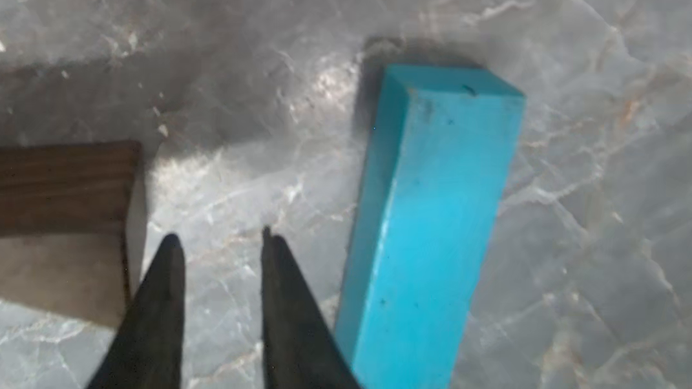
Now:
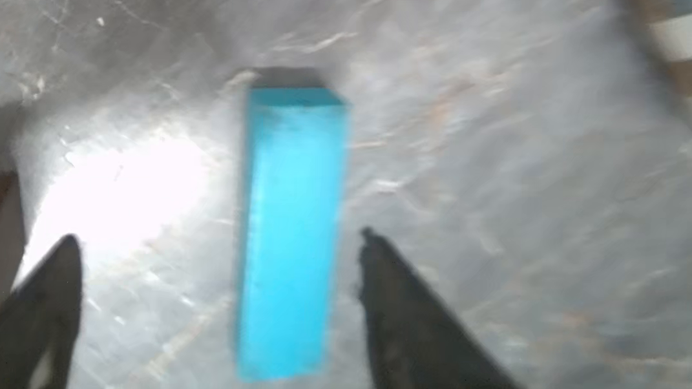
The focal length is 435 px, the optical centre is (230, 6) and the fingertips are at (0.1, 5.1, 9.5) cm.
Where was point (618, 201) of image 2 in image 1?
out of view
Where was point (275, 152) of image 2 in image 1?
[420, 147]
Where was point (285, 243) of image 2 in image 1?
[420, 258]
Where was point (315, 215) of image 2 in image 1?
[464, 229]
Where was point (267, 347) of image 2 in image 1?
[386, 372]
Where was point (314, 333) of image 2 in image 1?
[442, 363]
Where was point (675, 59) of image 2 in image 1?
out of view
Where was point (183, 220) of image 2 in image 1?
[289, 211]
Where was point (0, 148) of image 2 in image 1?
[84, 112]
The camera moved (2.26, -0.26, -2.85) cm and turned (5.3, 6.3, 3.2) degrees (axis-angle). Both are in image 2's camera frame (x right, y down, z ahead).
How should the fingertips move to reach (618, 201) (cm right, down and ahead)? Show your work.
Same point in image 1: out of view, so can't triangulate
Depth by eye ~ 18.3 cm
Right of the camera ~ 16.4 cm
Down from the camera ~ 7.7 cm
Offset = (right, down, depth) - fingertips = (16.4, 7.7, 18.3) - (0.1, 5.1, 9.5) = (16.3, 2.6, 8.8) cm
If I closed now, would that point be between the fingertips? no
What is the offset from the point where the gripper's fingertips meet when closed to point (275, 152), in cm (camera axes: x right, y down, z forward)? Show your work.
Same point in image 1: (420, 147)
Lens distortion: small
Without the rotation = (420, 147) rotated by (-5.3, -6.3, -3.2) degrees = (379, 176)
Parallax in x = 379 - 275 = 104 px
Pixels from centre = 379 - 230 = 149 px
Depth = (focal length * move right - pixels from centre * move ahead) / parallax = (435 * 2.26 - 149 * (-2.85)) / 104 = (983.1 - (-424.65)) / 104 = 1407.75 / 104 = 13.5 cm
Right of the camera ~ 1.4 cm
Down from the camera ~ 4.3 cm
Offset = (right, down, depth) - fingertips = (1.4, 4.3, 13.5) - (0.1, 5.1, 9.5) = (1.3, -0.8, 4.0) cm
If I closed now, would that point be between the fingertips? no
